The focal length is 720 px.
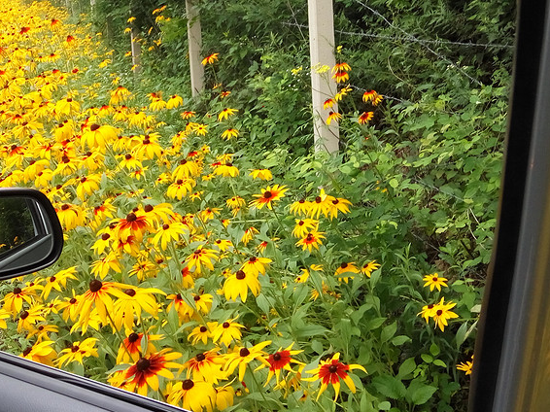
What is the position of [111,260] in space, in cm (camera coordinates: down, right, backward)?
(17, -52, -227)

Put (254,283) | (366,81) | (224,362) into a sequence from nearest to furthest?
(224,362), (254,283), (366,81)

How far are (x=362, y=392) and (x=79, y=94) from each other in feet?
9.44

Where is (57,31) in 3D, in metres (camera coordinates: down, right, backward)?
(-1.50, -1.86, -6.01)

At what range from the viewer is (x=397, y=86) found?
3.39 meters

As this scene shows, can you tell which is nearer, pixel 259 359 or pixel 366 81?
pixel 259 359

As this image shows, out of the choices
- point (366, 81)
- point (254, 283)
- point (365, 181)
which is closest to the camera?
point (254, 283)

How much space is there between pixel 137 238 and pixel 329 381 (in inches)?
35.9

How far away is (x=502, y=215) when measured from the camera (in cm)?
55

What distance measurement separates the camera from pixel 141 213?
2379mm

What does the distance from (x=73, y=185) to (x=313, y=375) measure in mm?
1553

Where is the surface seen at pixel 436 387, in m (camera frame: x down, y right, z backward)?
(0.57, 0.51, -2.40)

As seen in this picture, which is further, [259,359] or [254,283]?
[254,283]

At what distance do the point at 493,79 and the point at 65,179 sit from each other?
182 centimetres

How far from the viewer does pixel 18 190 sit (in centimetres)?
141

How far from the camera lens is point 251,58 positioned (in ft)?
17.5

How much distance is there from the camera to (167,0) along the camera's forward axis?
19.6 feet

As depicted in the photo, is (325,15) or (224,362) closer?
(224,362)

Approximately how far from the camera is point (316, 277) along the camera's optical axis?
8.72ft

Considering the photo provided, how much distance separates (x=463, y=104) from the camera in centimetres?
290

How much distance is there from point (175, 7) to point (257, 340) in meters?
4.10

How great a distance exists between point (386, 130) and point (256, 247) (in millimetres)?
1187

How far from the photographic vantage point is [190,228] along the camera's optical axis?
271cm
